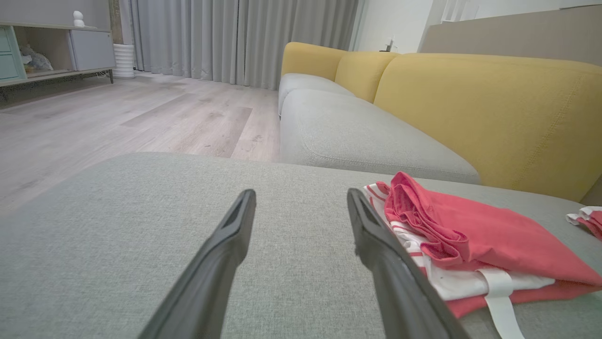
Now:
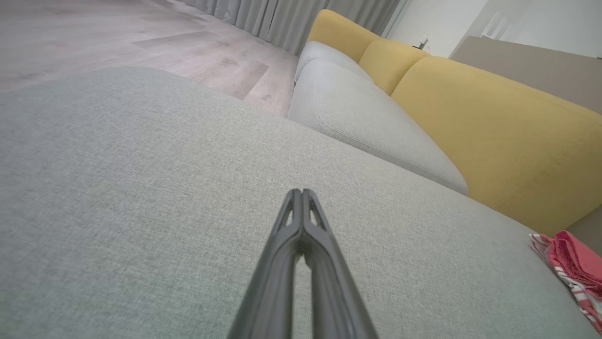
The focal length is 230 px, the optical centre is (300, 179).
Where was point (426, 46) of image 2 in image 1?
[393, 47]
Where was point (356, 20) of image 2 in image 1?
[321, 42]
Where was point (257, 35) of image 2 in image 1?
[234, 83]
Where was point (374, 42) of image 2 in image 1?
[343, 57]
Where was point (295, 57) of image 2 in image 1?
[275, 92]
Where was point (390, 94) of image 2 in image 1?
[373, 102]
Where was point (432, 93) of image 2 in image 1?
[412, 90]
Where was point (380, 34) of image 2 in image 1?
[347, 48]
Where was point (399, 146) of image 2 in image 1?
[394, 153]
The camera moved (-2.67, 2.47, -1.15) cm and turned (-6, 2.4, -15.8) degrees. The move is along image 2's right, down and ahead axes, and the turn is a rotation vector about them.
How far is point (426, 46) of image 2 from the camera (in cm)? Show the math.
In image 1: (393, 47)
Lens distortion: small
Corrected for the turn = (393, 47) rotated by (6, -2.4, 15.8) degrees = (424, 47)
Parallax in x = 424 - 426 = -2 px, too small to triangulate
Depth ≈ 191.9 cm
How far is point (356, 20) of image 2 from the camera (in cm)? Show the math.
In image 1: (321, 42)
Lens distortion: small
Corrected for the turn = (321, 42) rotated by (6, -2.4, 15.8) degrees = (355, 19)
Parallax in x = 355 - 356 = -1 px, too small to triangulate
Depth ≈ 306.1 cm
